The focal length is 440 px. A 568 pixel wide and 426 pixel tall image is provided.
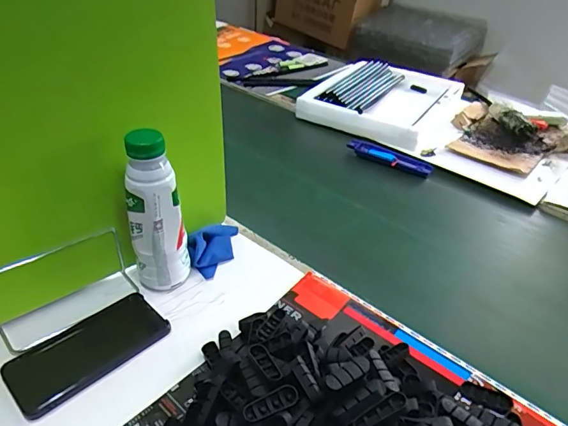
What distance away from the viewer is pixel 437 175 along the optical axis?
2.784ft

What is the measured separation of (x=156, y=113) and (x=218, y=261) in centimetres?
22.6

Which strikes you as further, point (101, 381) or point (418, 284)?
point (418, 284)

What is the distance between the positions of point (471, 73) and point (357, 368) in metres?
2.454

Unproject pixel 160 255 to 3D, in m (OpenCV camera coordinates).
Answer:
(-0.146, 0.050, 0.519)

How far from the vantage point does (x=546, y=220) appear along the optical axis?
75.9 cm

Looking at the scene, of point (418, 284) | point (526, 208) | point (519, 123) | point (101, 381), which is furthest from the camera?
point (519, 123)

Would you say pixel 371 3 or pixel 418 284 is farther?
pixel 371 3

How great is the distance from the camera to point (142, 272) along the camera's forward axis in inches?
21.34

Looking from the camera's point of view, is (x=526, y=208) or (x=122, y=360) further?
(x=526, y=208)

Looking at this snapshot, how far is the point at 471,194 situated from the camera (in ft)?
2.665

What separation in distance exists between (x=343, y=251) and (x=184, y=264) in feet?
0.808

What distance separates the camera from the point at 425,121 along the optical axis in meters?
0.970

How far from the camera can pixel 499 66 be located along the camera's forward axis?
220.0 cm

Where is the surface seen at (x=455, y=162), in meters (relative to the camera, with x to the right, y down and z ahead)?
(0.342, -0.101, 0.874)

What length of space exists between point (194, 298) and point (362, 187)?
379 millimetres

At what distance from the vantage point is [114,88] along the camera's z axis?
36.5 centimetres

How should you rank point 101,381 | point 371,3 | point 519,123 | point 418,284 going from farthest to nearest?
point 371,3
point 519,123
point 418,284
point 101,381

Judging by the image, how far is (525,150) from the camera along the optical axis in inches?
36.18

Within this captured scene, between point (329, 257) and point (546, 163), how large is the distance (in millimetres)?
539

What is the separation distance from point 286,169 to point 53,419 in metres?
0.532

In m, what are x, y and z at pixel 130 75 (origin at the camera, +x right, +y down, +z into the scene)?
(-0.119, -0.107, 0.341)

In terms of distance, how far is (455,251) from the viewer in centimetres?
70.6
